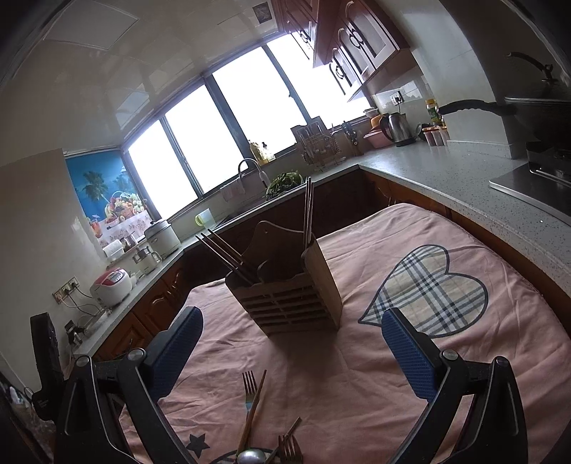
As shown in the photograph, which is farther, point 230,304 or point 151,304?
point 151,304

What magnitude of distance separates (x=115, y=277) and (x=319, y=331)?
1.401 m

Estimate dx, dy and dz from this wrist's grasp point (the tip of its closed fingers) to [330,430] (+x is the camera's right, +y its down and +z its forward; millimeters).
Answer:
(44, 169, 47)

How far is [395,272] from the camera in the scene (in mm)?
362

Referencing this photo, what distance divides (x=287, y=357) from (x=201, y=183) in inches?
88.71

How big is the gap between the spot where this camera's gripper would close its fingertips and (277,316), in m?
0.237

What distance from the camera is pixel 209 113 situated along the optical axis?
186.0 cm

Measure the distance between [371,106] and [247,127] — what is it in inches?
48.13

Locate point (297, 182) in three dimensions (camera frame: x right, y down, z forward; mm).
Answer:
(50, -455, 1551)

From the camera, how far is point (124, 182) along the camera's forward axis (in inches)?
75.89

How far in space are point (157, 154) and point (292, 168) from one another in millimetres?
1608

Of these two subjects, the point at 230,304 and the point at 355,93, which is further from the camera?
the point at 355,93

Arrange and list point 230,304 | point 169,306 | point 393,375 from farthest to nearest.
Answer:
point 169,306
point 230,304
point 393,375

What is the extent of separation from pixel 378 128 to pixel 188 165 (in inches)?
74.43

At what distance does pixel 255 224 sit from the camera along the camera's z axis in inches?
58.35

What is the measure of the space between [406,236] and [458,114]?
1.892 ft

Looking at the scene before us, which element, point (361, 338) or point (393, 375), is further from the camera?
point (361, 338)

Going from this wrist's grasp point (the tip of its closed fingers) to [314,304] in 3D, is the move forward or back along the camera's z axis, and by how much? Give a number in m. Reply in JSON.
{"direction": "forward", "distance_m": 0.182}

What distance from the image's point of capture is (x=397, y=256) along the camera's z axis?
1.309ft

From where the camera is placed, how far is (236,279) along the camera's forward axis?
0.358 metres

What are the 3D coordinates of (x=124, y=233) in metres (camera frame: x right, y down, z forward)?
(-1.688, -0.117, 1.773)

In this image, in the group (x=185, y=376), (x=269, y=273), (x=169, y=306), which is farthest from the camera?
(x=169, y=306)

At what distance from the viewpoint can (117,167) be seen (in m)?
1.849

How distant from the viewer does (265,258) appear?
0.370 meters

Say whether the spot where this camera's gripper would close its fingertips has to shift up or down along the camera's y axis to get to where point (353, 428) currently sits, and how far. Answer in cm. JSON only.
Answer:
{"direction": "down", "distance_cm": 15.9}

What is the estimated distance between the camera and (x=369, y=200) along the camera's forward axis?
4.371 feet

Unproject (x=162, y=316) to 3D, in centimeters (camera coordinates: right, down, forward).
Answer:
(-81.3, 45.1, 117.6)
